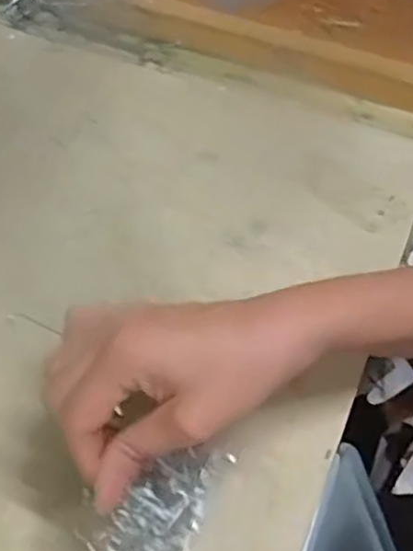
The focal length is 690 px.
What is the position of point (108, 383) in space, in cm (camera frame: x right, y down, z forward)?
(-4.0, 4.3, 29.1)

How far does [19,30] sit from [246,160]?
9.36 inches

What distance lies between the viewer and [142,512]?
1.059 ft

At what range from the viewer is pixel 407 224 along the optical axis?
17.56 inches

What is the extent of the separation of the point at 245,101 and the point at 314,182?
0.305 feet

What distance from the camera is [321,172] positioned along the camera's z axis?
476mm

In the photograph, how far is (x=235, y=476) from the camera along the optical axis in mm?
355

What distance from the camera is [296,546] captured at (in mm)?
342

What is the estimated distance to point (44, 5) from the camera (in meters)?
0.574

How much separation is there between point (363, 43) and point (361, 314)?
309mm

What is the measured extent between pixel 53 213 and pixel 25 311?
0.240ft

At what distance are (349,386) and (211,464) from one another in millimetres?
83

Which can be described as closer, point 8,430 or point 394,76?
point 8,430

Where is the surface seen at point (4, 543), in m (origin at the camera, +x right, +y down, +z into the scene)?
(-0.094, 0.123, 0.340)

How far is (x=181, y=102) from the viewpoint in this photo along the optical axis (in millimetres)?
515

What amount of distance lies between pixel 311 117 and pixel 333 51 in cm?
7.8

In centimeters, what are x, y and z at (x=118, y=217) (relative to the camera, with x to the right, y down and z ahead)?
(-5.8, -4.0, 45.2)

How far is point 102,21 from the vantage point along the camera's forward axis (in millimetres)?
564

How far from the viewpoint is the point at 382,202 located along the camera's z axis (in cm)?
45.4
